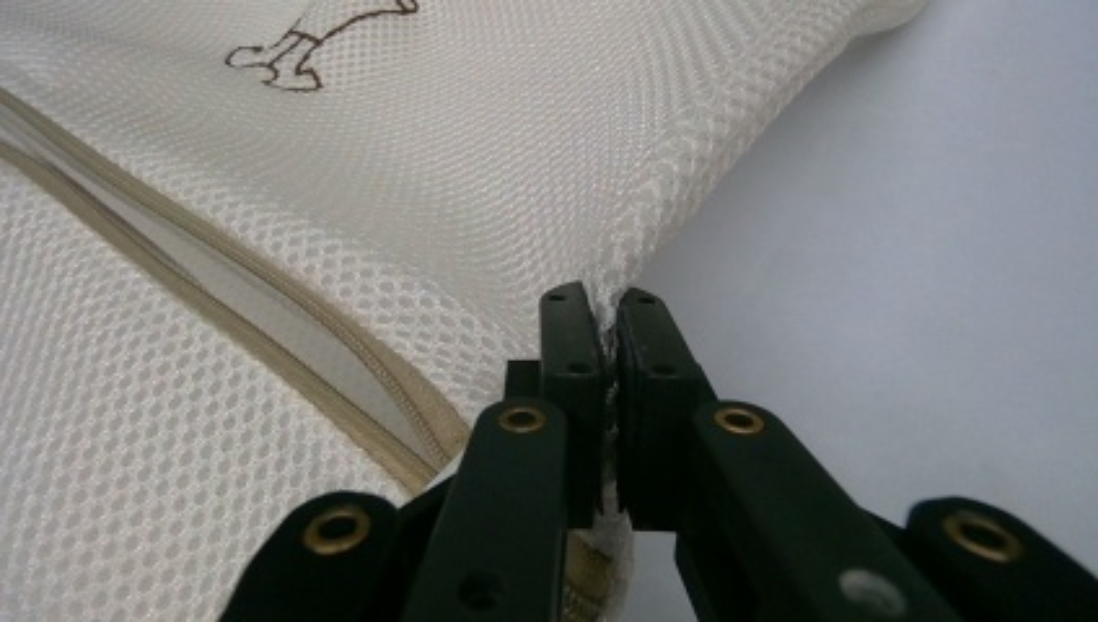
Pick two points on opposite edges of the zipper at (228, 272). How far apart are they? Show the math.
Real size ~ 1.7 cm
Endpoints: (198, 309), (248, 249)
Size in the image = sqrt((248 - 198)**2 + (309 - 249)**2) = 78 px
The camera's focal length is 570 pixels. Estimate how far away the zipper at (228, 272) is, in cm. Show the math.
Distance from the camera = focal length * real size / size in the image = 570 * 1.7 / 78 = 12.4 cm
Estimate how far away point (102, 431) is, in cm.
11.2
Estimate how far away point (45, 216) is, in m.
0.162
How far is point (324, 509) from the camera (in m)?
0.058
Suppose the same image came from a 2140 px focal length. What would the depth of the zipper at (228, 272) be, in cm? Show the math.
Distance from the camera = focal length * real size / size in the image = 2140 * 1.7 / 78 = 46.6 cm
